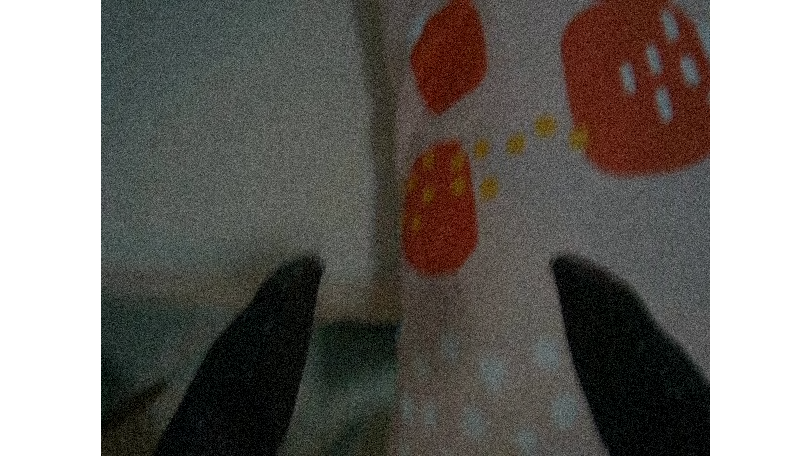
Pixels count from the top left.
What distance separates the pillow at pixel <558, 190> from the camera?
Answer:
About 17.2 centimeters
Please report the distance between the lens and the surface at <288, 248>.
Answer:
About 31.1 centimeters
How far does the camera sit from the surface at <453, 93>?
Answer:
About 20.9 centimeters
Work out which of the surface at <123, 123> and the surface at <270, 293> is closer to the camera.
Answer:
The surface at <270, 293>
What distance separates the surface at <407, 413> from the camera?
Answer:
About 19.9 centimeters
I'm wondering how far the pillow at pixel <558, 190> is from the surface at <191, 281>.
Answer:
About 30.5 centimeters
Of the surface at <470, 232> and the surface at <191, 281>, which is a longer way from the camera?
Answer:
The surface at <191, 281>
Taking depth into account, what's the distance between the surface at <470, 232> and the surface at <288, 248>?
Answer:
About 17.7 centimeters
